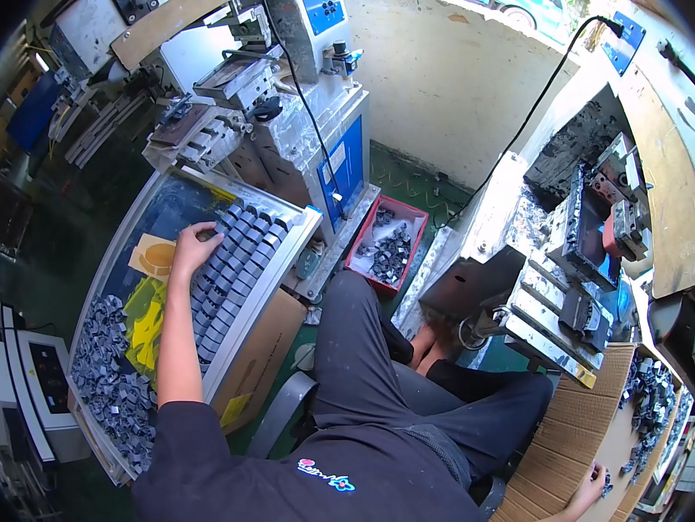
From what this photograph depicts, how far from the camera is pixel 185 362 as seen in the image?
0.342 meters

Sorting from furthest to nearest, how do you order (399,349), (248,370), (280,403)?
1. (399,349)
2. (248,370)
3. (280,403)

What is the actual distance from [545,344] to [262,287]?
482 millimetres

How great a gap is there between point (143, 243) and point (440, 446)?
0.865m

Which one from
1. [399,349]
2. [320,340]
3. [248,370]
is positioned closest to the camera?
[320,340]

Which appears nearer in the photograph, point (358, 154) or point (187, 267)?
point (187, 267)

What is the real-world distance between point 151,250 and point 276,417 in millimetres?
533

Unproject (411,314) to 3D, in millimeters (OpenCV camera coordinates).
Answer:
(254, 209, 1023)

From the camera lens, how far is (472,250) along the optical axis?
51.0 centimetres

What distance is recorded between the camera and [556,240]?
32.5 centimetres

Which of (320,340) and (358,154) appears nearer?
(320,340)

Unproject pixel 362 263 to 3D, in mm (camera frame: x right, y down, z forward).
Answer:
(62, 12, 1117)

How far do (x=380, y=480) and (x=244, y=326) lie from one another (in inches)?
14.64

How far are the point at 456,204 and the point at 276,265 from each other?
1.140 m

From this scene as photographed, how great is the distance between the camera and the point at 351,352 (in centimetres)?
55.3

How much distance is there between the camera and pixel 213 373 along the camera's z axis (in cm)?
45.3

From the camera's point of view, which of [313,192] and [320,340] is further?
[313,192]

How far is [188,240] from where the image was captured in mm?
439

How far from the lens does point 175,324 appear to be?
365 mm

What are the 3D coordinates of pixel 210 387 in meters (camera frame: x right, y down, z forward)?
(-0.277, 0.251, 0.444)

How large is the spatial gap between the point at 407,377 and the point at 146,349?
66.7cm

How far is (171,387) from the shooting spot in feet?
1.001

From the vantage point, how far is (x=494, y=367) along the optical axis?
3.301 feet
